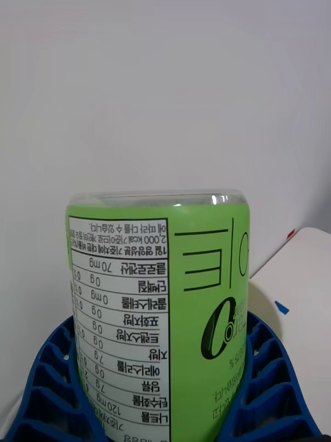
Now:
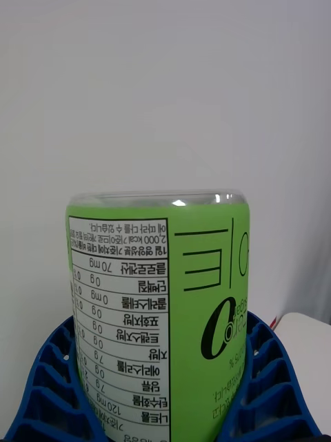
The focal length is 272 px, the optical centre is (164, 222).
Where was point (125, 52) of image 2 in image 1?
[220, 2]
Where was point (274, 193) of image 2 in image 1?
[309, 116]
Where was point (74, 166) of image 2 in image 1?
[182, 85]
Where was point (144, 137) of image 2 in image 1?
[223, 65]
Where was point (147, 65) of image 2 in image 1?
[233, 11]
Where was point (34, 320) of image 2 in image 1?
[150, 181]
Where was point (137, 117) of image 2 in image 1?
[221, 51]
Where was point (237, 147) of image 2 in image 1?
[285, 74]
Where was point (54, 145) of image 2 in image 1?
[175, 70]
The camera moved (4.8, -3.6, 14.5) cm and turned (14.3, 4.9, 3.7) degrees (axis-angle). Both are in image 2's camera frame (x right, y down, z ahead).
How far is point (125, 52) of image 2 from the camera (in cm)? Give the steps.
Same point in image 1: (220, 2)
Lens distortion: small
With the camera's turn undone = (220, 2) rotated by (-14.3, -4.9, -3.7) degrees = (180, 97)
Shift in x = 180 − 125 = 55 px
Pixels from centre = 180 − 164 = 16 px
Depth = (focal length × move right − pixels from centre × move ahead) ÷ shift = (272 × 4.8 − 16 × 14.5) ÷ 55 = (1305.6 − 232) ÷ 55 = 1073.6 ÷ 55 = 19.5 cm
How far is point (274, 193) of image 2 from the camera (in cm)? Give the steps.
Same point in image 1: (309, 116)
Lens distortion: small
With the camera's turn undone = (309, 116) rotated by (-14.3, -4.9, -3.7) degrees = (268, 184)
Shift in y = 184 − 193 = -9 px, too small to triangulate
Estimated depth ≈ 43.9 cm
